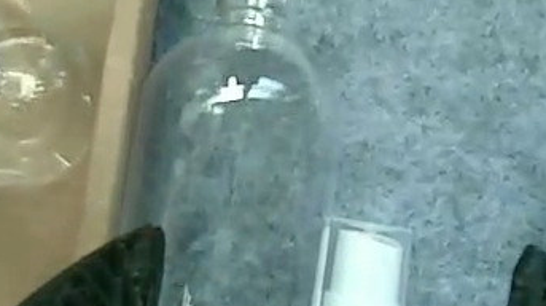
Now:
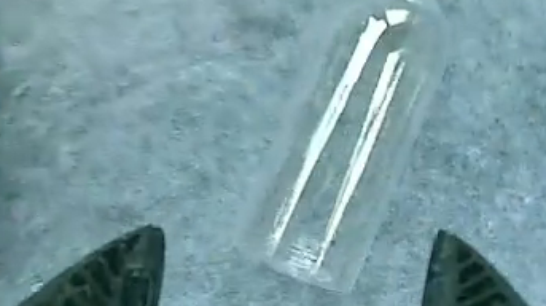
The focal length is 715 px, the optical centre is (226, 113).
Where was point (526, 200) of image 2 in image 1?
out of view
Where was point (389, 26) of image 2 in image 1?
out of view
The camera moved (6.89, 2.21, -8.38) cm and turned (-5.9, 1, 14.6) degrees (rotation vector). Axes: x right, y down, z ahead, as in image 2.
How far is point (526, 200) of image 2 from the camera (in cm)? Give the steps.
Match in image 1: out of view, so can't triangulate
Depth by eye ≈ 24.8 cm
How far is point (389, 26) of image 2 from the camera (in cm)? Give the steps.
Match in image 1: out of view, so can't triangulate
Depth by eye ≈ 25.0 cm
